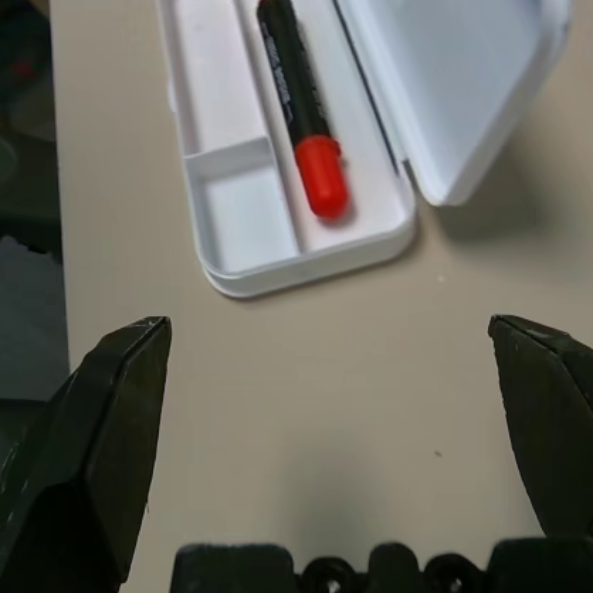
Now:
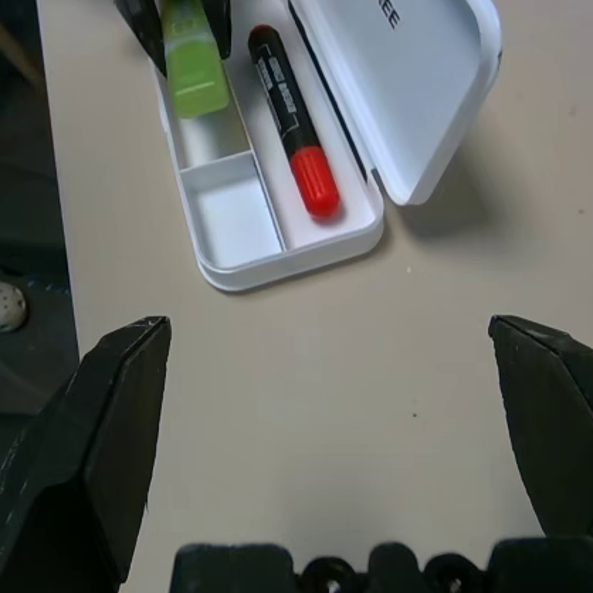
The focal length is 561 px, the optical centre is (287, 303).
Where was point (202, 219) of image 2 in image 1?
[208, 213]
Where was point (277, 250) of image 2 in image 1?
[290, 253]
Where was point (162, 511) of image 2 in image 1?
[149, 546]
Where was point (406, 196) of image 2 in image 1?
[441, 194]
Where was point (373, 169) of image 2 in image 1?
[405, 160]
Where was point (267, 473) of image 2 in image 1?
[266, 511]
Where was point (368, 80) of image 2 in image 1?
[403, 53]
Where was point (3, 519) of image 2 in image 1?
on the gripper
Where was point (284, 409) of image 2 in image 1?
[289, 438]
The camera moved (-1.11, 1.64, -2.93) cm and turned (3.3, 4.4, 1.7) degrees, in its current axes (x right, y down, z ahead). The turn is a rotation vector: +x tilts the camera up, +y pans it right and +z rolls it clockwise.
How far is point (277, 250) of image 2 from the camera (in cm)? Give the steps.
In image 1: (290, 253)
Lens distortion: small
Corrected for the turn = (290, 253) rotated by (-3.3, -4.4, -1.7) degrees = (246, 286)
Disparity in y = 286 - 250 = 36 px
Pixels from centre = 286 - 303 = -17 px
Depth = (focal length * move down - pixels from centre * move ahead) / disparity = (561 * 1.64 - (-17) * (-2.93)) / 36 = (920.04 - 49.81) / 36 = 870.23 / 36 = 24.2 cm
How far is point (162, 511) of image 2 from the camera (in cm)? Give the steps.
In image 1: (149, 546)
Lens distortion: small
Corrected for the turn = (149, 546) rotated by (-3.3, -4.4, -1.7) degrees = (106, 596)
Disparity in y = 596 - 511 = 85 px
Pixels from centre = 596 - 303 = 293 px
Depth = (focal length * move down - pixels from centre * move ahead) / disparity = (561 * 1.64 - 293 * (-2.93)) / 85 = (920.04 - (-858.49)) / 85 = 1778.53 / 85 = 20.9 cm
